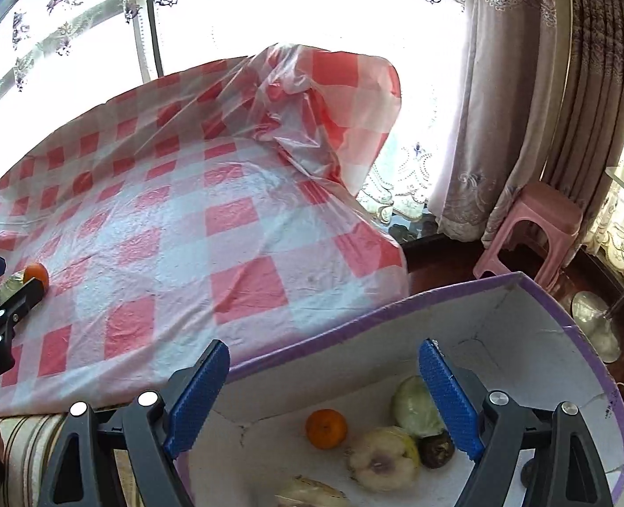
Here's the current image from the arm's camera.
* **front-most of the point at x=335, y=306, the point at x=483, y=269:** point at x=335, y=306
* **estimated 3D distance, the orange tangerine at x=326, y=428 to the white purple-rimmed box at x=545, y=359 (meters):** 0.22
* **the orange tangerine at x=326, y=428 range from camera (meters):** 0.19
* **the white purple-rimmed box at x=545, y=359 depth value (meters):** 0.18
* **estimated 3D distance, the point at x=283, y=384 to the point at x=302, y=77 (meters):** 0.32
